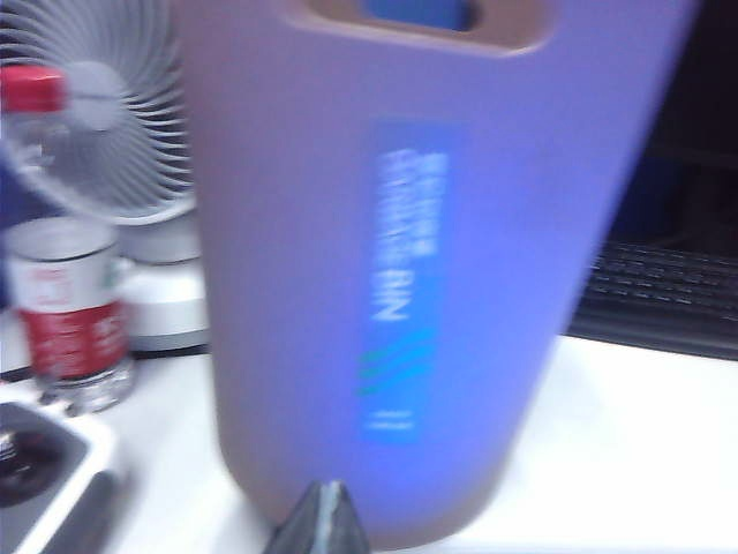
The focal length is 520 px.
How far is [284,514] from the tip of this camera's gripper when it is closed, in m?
0.156

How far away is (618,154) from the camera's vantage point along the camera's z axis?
0.515 feet

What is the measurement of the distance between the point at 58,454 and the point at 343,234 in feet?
0.693

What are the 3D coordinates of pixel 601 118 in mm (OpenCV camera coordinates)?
(61, -44, 144)

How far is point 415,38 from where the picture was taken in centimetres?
12.6

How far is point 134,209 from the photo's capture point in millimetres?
390

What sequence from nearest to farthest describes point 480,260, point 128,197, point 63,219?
point 480,260
point 63,219
point 128,197

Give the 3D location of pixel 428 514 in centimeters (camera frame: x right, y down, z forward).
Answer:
(2.1, 10.1, 22.6)

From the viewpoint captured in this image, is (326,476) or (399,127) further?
(326,476)

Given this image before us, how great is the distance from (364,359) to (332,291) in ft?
0.092

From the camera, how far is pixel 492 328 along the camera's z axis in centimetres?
17.5

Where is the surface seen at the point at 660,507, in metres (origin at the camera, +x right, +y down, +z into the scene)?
(0.149, 0.121, 0.279)

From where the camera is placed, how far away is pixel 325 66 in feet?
0.435

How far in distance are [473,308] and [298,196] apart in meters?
0.065

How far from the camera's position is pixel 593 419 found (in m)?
0.335

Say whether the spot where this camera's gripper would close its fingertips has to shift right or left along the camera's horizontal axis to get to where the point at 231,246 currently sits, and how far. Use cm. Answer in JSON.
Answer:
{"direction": "left", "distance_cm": 4.0}

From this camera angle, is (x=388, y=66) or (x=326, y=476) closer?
(x=388, y=66)

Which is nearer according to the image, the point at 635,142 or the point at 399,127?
the point at 399,127

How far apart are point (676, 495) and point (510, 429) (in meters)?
0.134

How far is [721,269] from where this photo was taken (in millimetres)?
508

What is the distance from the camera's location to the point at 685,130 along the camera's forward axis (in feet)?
1.559

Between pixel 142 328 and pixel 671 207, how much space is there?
0.548 metres

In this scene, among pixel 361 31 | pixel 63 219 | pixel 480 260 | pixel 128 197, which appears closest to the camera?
pixel 361 31

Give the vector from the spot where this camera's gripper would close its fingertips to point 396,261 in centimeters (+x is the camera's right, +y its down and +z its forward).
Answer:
(1.4, -4.3, 6.2)

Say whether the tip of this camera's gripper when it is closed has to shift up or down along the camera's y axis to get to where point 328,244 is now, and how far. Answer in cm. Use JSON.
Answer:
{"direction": "up", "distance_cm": 4.8}

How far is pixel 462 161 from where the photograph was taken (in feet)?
0.459

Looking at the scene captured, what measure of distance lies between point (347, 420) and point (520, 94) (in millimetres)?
125
